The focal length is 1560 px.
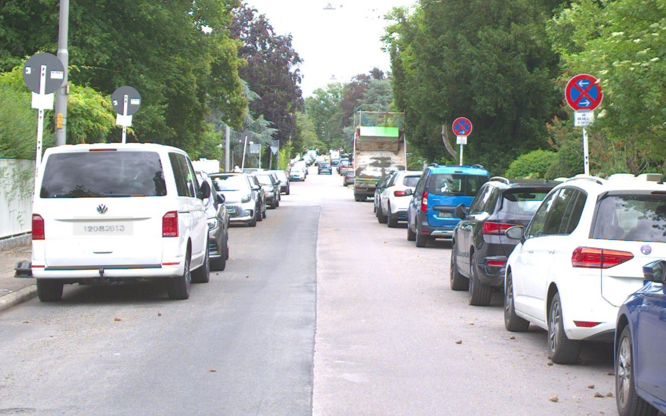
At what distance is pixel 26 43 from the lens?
3751cm

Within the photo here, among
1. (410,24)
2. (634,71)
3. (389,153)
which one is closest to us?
(634,71)

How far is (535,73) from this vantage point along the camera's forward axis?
187 ft

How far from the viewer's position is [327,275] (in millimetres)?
24513

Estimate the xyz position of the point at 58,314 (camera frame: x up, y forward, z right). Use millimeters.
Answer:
(-1203, 17799, -3114)

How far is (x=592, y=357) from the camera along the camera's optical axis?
44.7 feet

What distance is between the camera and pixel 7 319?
57.0 feet

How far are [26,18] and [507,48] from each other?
22252 mm

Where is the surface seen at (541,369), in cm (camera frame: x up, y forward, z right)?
(-137, 1333, 178)

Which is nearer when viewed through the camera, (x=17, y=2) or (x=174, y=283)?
(x=174, y=283)

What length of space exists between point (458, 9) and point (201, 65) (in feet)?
67.9

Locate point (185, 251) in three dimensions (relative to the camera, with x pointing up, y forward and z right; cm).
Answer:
(-52, 1891, -178)

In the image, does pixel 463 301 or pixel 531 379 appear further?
pixel 463 301

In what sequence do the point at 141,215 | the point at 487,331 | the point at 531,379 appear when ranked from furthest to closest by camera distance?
the point at 141,215
the point at 487,331
the point at 531,379

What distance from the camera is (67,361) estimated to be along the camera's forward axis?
523 inches

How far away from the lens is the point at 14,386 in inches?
461

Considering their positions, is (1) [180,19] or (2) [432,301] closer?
(2) [432,301]

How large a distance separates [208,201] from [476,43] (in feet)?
120

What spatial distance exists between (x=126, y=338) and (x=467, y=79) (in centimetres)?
4353

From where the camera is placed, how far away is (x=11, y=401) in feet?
35.9

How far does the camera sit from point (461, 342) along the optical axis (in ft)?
50.0

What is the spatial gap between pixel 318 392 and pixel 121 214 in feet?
25.8

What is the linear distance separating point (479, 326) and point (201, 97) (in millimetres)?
34664
